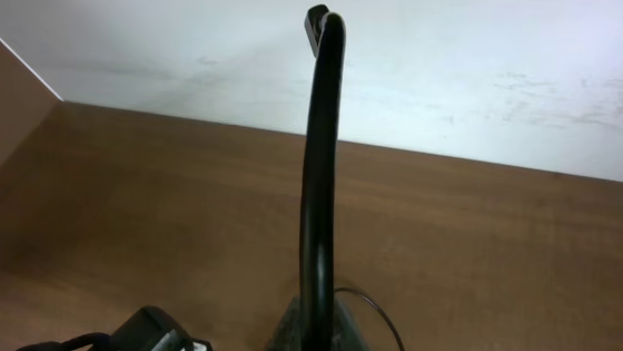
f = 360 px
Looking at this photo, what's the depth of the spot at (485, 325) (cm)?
52.1
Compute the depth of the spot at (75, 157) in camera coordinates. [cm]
84.1
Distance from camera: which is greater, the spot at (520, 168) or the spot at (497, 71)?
spot at (520, 168)
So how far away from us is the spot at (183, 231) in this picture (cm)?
68.9
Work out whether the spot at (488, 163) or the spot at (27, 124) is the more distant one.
spot at (27, 124)
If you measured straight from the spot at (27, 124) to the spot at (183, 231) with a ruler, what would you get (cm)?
55.0
